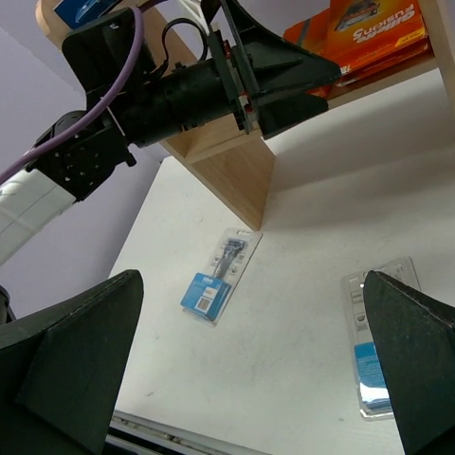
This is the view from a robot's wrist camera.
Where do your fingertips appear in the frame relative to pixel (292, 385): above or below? above
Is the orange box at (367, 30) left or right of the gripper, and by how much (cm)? right: 12.4 cm
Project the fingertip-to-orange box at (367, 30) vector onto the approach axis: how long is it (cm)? about 32.8 cm
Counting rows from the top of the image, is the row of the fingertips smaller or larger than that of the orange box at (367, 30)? larger
